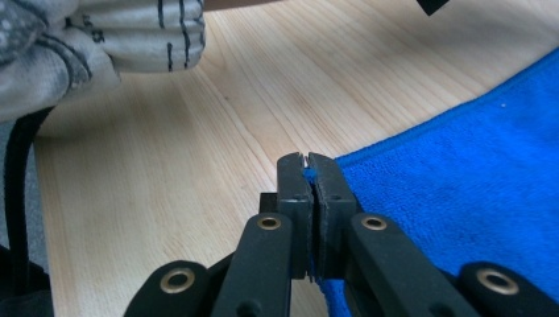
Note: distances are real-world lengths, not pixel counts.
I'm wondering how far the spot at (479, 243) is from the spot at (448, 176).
approx. 3.5cm

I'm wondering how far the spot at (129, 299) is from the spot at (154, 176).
approx. 6.2cm

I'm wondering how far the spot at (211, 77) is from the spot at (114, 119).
approx. 6.9cm

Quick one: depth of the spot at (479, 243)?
approx. 13.0cm

